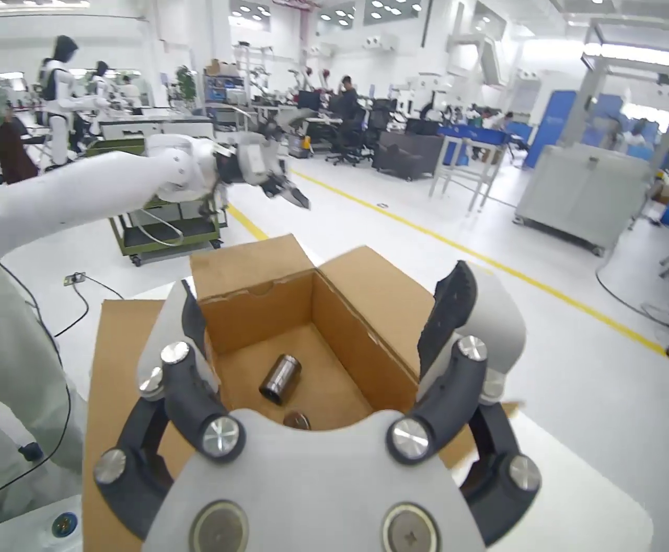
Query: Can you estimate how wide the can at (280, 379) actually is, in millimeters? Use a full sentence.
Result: The can at (280, 379) has a width of 55 millimeters.
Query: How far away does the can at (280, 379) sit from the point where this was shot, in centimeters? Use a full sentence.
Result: Along the camera's viewing axis, the can at (280, 379) is 42.9 centimeters out.
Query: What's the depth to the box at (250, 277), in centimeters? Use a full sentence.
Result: The box at (250, 277) appears at a camera distance of 46.3 centimeters.
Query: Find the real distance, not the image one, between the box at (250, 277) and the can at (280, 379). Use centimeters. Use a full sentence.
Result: The estimated distance from the can at (280, 379) to the box at (250, 277) is 18.8 centimeters.
